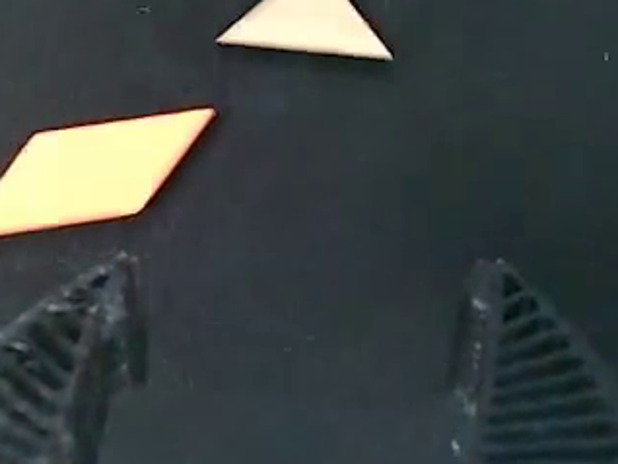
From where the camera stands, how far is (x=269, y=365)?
25.9cm

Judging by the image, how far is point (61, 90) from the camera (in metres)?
0.236

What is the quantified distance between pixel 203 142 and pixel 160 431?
0.274ft

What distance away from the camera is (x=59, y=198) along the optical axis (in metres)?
0.239

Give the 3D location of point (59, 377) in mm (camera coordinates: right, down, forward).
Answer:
(-29, 17, 101)

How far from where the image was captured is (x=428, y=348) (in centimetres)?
27.0

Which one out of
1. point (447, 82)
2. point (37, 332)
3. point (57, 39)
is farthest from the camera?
point (447, 82)

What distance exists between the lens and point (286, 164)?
25.4cm

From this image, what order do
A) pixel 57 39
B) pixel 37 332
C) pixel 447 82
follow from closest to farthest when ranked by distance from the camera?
pixel 37 332
pixel 57 39
pixel 447 82

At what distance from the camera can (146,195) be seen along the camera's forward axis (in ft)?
0.803

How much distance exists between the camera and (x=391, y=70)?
25.9cm

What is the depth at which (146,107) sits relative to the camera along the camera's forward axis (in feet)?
0.795

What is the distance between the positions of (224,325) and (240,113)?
0.061 metres

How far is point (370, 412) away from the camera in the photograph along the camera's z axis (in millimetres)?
268

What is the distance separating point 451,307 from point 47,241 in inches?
4.71

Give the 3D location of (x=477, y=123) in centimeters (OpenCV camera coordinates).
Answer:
(4.9, -3.2, 26.7)

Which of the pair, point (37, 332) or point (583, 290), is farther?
point (583, 290)

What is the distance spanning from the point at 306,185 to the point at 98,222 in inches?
2.38

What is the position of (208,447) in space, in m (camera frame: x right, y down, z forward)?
(-0.029, 0.062, 0.257)

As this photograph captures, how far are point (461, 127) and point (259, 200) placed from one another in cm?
6.4

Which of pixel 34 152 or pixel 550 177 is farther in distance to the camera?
pixel 550 177

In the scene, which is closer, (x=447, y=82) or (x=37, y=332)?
(x=37, y=332)
